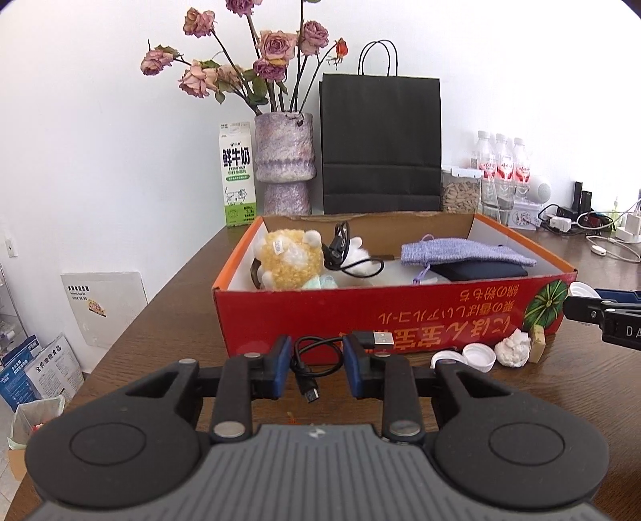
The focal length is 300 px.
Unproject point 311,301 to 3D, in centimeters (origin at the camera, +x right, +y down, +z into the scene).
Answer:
(-0.5, 2.3, 20.4)

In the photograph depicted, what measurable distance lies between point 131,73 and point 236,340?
847 millimetres

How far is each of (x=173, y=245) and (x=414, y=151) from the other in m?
0.678

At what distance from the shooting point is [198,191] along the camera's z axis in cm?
72.8

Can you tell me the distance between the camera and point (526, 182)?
0.643 metres

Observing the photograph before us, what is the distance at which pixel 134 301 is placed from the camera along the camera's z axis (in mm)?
864

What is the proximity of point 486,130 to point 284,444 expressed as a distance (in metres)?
0.846

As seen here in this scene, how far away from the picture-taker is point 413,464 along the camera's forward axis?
46 millimetres

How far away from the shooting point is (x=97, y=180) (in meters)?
0.709

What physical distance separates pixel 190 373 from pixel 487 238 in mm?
416

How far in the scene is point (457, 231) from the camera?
42.8 centimetres

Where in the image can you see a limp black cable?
(317,363)

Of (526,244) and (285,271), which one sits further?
(526,244)

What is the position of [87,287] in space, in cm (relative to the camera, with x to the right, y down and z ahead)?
(-83.8, 6.9, 84.9)

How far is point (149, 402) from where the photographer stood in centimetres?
6.3

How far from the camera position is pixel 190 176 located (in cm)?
71.3

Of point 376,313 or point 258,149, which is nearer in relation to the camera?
point 376,313

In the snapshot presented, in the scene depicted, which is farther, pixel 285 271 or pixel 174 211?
pixel 174 211
